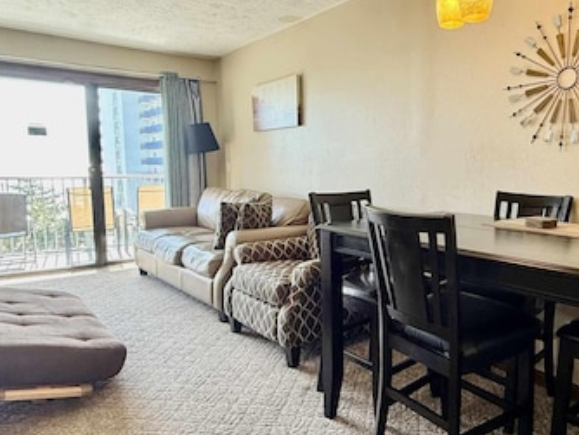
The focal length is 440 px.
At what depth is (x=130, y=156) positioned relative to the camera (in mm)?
5926

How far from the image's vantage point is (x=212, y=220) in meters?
4.98

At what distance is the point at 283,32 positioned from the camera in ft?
14.4

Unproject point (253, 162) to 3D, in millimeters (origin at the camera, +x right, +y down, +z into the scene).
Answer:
(-327, -627, 5200)

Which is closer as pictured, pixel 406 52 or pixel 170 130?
pixel 406 52

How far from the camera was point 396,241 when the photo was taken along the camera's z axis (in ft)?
4.55

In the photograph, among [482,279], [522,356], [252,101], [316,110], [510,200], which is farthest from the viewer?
[252,101]

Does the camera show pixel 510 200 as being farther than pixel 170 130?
No

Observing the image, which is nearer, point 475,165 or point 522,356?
point 522,356

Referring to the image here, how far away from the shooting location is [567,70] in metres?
1.94

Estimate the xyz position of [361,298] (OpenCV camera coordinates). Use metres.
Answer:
(0.35, 0.38, 2.01)

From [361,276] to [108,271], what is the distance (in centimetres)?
396

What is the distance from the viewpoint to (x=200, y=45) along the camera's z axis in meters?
5.28

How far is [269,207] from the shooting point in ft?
12.4

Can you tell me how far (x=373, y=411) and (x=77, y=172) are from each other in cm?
470

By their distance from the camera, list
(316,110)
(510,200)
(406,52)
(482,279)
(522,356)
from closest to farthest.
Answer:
(482,279), (522,356), (510,200), (406,52), (316,110)

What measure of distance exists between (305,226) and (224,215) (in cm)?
64

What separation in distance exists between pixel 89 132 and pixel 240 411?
428cm

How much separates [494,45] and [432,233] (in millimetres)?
1647

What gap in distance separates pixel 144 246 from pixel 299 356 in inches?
108

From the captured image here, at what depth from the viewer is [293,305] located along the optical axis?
8.48 ft

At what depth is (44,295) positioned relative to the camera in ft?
10.5

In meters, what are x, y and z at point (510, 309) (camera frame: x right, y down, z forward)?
(0.85, 0.36, 1.54)
